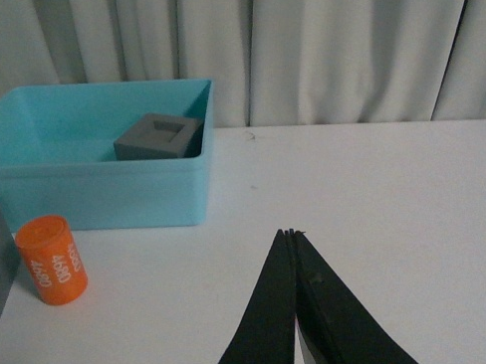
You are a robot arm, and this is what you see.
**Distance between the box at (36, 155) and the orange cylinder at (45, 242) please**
334 mm

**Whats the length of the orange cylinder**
Approximately 90 mm.

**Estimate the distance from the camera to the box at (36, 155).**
It's 640 mm away.

